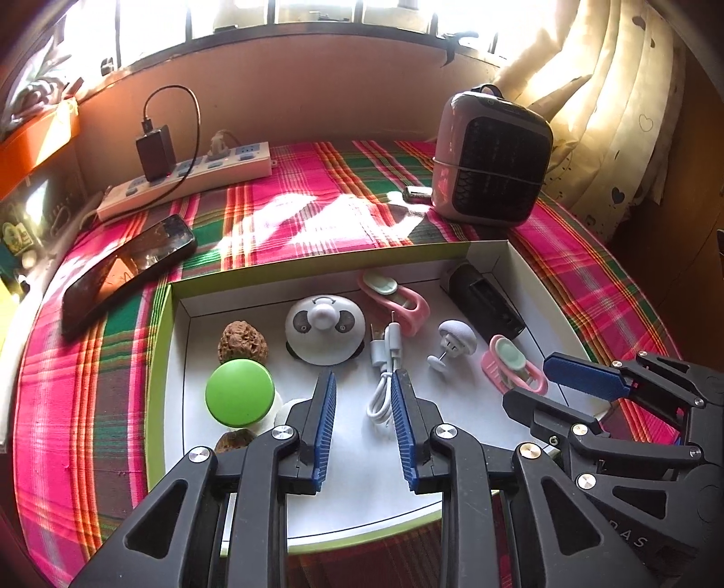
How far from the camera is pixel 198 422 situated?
12.5 centimetres

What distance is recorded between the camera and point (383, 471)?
12.2 centimetres

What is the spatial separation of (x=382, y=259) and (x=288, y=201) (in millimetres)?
147

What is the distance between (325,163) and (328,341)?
0.283m

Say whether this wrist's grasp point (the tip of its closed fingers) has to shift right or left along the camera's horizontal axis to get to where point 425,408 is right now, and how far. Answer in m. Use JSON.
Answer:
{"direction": "right", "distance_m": 0.023}

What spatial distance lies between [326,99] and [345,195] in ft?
0.813

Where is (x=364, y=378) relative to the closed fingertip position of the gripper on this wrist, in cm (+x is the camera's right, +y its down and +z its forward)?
(0.1, 0.5, 2.2)

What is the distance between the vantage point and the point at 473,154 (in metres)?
0.201

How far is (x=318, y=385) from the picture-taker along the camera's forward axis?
107 millimetres

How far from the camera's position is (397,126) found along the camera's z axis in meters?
0.432

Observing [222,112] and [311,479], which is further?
[222,112]

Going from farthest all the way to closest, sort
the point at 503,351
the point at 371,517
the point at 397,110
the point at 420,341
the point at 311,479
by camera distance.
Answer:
1. the point at 397,110
2. the point at 420,341
3. the point at 503,351
4. the point at 371,517
5. the point at 311,479

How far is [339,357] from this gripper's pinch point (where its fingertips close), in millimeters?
26

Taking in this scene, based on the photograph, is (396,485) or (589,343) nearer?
(396,485)

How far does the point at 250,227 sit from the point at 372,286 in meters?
0.140

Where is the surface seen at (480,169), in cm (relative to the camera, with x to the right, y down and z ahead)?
(10.5, -12.2, 21.0)

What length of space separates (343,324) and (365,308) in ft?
0.111

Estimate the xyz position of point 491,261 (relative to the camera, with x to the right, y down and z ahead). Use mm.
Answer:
(104, -37, 204)

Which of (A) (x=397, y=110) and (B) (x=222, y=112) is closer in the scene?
(B) (x=222, y=112)

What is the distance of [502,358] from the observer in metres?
0.142

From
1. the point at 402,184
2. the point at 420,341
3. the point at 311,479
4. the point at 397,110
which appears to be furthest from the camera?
the point at 397,110

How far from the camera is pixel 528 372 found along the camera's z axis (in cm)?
13.8

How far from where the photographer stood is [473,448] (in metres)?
0.070

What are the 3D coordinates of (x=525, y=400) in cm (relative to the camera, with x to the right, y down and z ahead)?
(8.0, 4.5, 11.3)

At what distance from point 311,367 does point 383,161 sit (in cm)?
31.9

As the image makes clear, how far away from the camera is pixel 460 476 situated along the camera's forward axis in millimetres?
60

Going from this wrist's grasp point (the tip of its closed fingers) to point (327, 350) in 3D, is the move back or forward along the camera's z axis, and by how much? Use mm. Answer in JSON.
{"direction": "forward", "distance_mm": 19}
